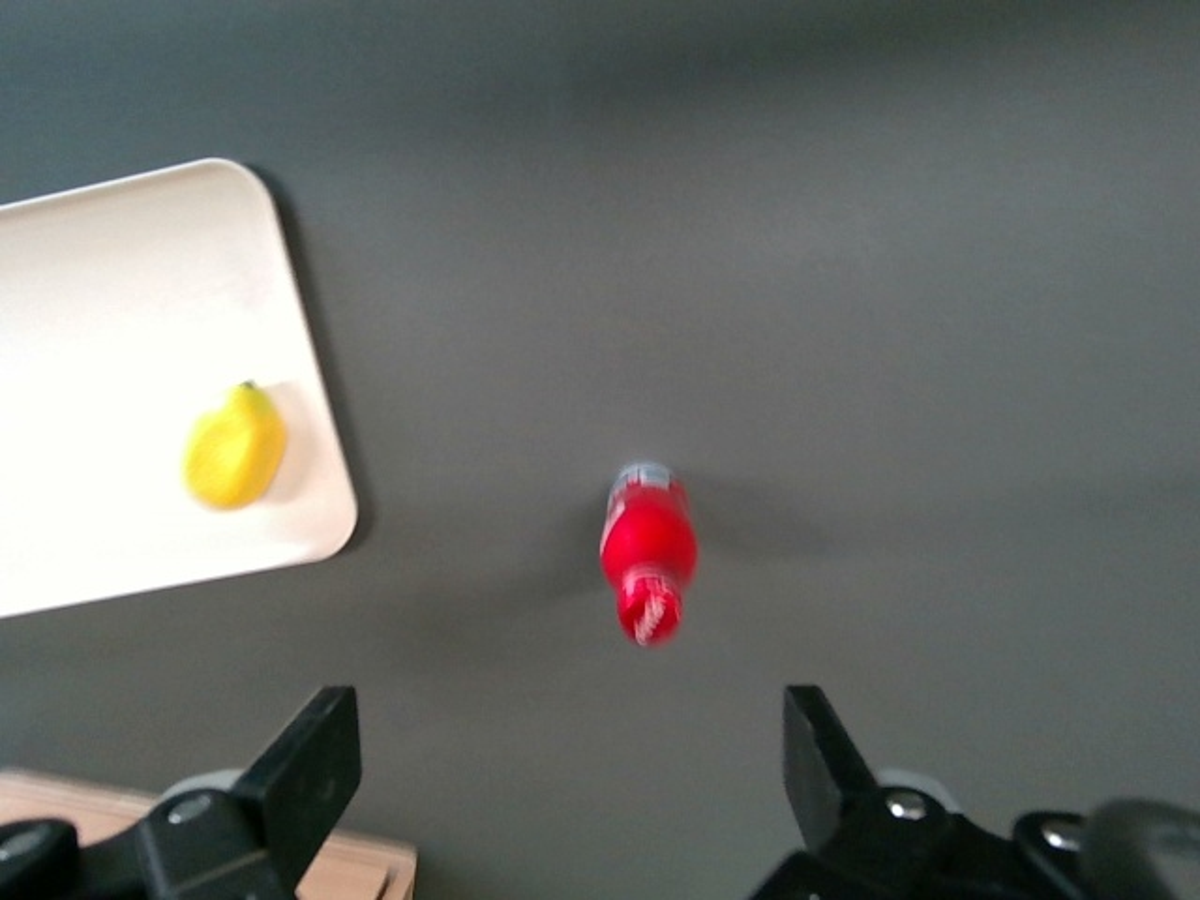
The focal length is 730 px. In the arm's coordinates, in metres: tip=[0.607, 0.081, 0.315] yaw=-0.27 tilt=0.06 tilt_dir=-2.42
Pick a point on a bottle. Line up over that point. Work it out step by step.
Bottle: at (647, 542)
Where the gripper would land: (613, 442)
Gap right in the image ≈ 0.020 m
Gap up in the image ≈ -0.032 m
Image right, in the arm's axes = (cos(yaw), sin(yaw)) = (cos(-0.27), sin(-0.27)) = (0.964, -0.267)
Image up, in the arm's axes = (-sin(yaw), cos(yaw)) = (0.267, 0.964)
Move = gap right × image right + gap up × image up = 0.020 × (0.964, -0.267) + (-0.032) × (0.267, 0.964) = (0.011, -0.036) m
New position = tip + move = (0.607, 0.081) + (0.011, -0.036) = (0.618, 0.045) m
Distance to move = √(0.011² + (-0.036)²) = 0.038 m
Lined up before the move (within 0.02 m)? 0.038 ≥ 0.02, so no
